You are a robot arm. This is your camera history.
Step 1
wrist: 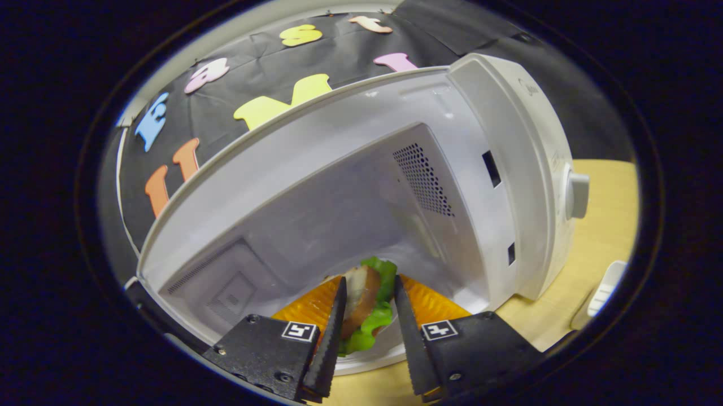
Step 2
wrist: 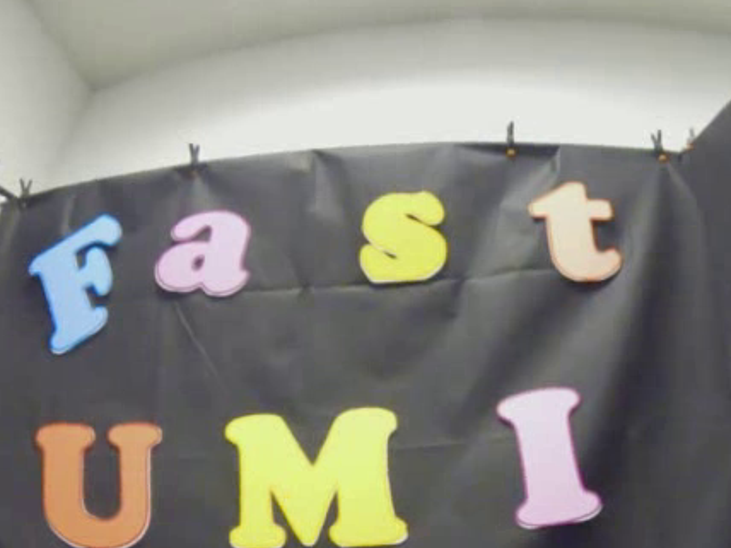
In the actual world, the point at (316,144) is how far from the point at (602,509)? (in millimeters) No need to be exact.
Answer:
1270 millimetres.
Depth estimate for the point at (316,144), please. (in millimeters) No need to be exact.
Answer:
1512 millimetres.
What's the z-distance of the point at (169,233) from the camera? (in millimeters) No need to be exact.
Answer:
1317 millimetres.
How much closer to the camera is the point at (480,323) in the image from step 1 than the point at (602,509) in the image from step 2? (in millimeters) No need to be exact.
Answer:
816 millimetres.
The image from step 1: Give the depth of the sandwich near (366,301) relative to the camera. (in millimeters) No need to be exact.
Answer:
105 millimetres.
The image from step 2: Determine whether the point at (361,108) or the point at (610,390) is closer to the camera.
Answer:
The point at (610,390).
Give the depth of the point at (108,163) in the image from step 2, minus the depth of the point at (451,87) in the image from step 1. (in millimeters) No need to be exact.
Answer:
1454 millimetres.
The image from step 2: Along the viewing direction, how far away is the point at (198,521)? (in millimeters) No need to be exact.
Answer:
979 millimetres.
